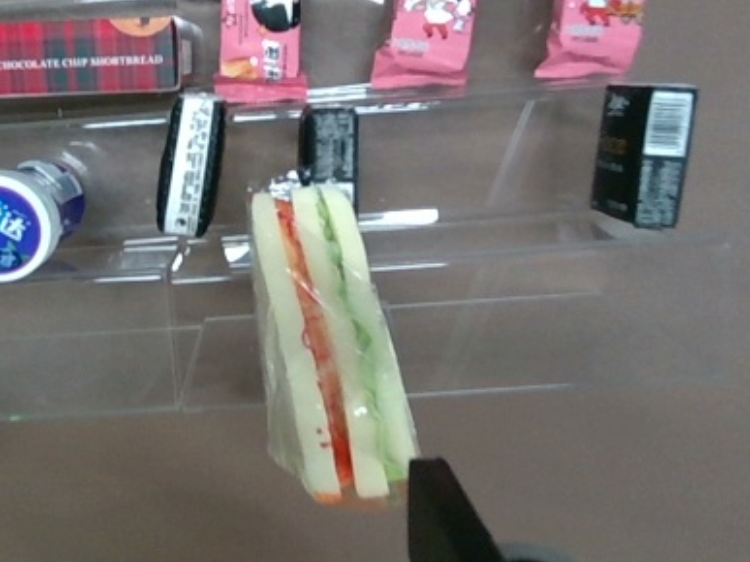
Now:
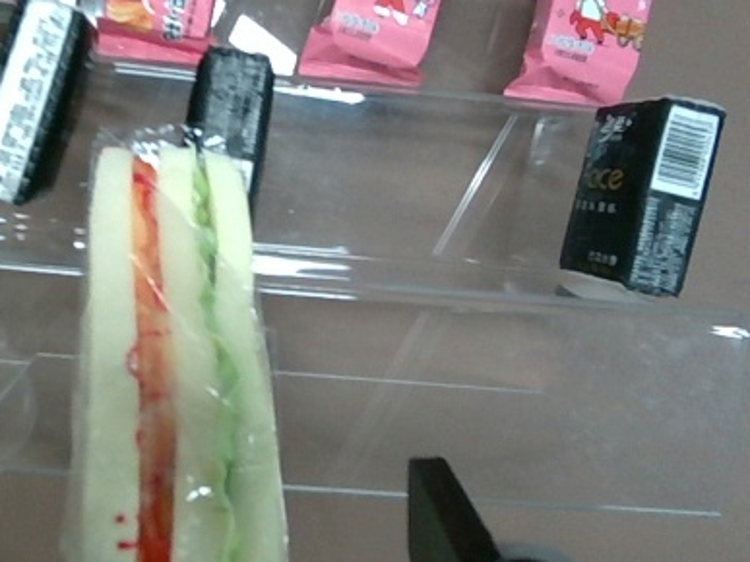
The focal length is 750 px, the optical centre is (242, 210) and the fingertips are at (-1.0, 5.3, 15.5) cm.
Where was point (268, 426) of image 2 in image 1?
[393, 366]
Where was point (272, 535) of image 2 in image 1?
[405, 429]
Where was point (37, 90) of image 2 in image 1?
[199, 159]
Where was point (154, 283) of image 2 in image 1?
[307, 287]
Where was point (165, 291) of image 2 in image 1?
[315, 291]
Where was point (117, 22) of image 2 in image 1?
[230, 77]
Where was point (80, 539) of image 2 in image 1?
[298, 444]
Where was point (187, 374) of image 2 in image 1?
[339, 342]
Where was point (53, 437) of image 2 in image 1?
[235, 378]
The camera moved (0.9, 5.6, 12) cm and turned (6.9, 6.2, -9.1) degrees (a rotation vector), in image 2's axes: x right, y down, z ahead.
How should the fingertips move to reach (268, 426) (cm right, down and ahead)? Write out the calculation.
In image 1: (393, 366)
Lens distortion: small
With the camera's turn undone = (393, 366) rotated by (-6.9, -6.2, 9.1) degrees = (280, 476)
Disparity in y = 476 - 426 = 50 px
Pixels from centre = 476 - 210 = 266 px
Depth = (focal length * move down - pixels from centre * move ahead) / disparity = (750 * 5.6 - 266 * 12) / 50 = (4200 - 3192) / 50 = 1008 / 50 = 20.2 cm
Right of the camera = (x - centre x) * depth / focal length = (268 - 242) * 20.2 / 750 = 0.7 cm
Down from the camera = (y - centre y) * depth / focal length = (426 - 210) * 20.2 / 750 = 5.8 cm
From the fingertips = (right, down, depth) - fingertips = (0.7, 5.8, 20.2) - (-1.0, 5.3, 15.5) = (1.7, 0.5, 4.7) cm
Between the fingers? no
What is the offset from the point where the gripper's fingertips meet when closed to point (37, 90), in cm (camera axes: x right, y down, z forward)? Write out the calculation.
In image 1: (199, 159)
Lens distortion: small
With the camera's turn undone = (199, 159) rotated by (-6.9, -6.2, 9.1) degrees = (119, 236)
Disparity in y = 236 - 90 = 146 px
Pixels from centre = 236 - 210 = 26 px
Depth = (focal length * move down - pixels from centre * move ahead) / disparity = (750 * 5.6 - 26 * 12) / 146 = (4200 - 312) / 146 = 3888 / 146 = 26.6 cm
Right of the camera = (x - centre x) * depth / focal length = (37 - 242) * 26.6 / 750 = -7.3 cm
Down from the camera = (y - centre y) * depth / focal length = (90 - 210) * 26.6 / 750 = -4.3 cm
From the fingertips = (right, down, depth) - fingertips = (-7.3, -4.3, 26.6) - (-1.0, 5.3, 15.5) = (-6.3, -9.6, 11.1) cm
Between the fingers? no
